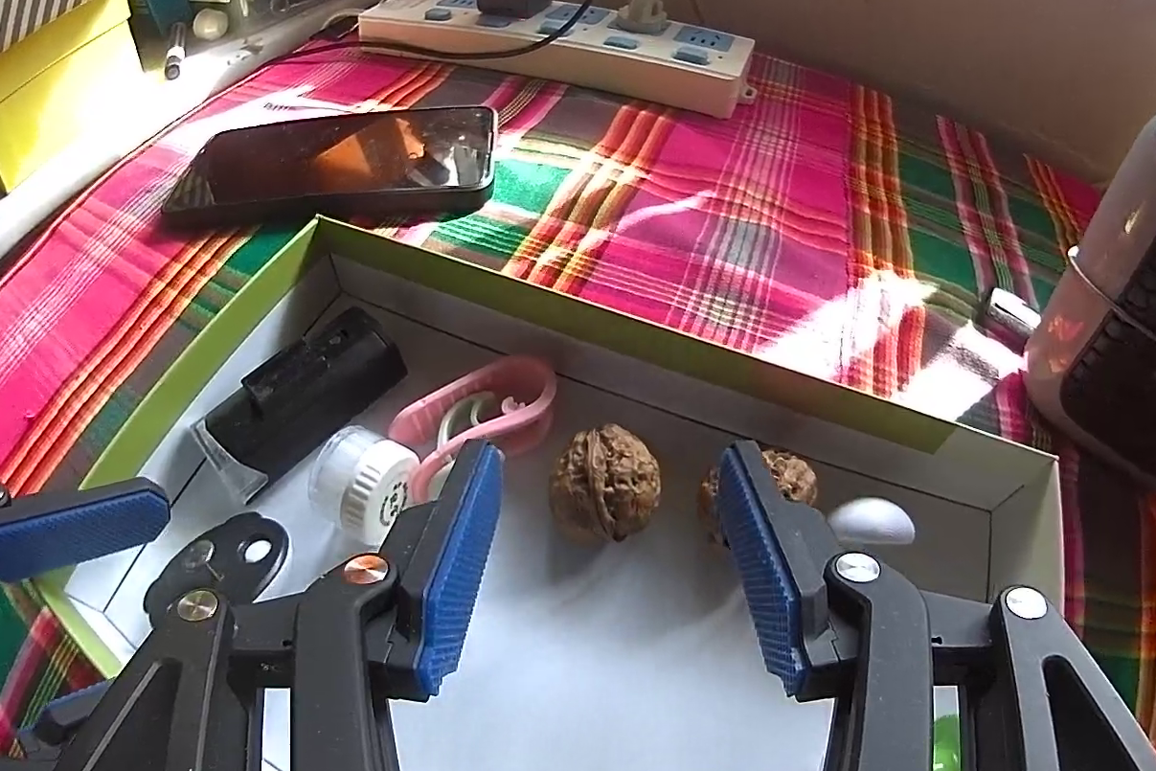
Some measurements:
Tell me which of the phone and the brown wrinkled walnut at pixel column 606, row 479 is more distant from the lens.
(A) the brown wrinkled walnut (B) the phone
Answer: (B)
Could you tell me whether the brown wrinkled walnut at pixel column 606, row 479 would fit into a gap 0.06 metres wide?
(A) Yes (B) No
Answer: (A)
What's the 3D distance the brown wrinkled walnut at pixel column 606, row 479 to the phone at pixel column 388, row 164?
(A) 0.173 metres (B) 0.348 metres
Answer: (A)
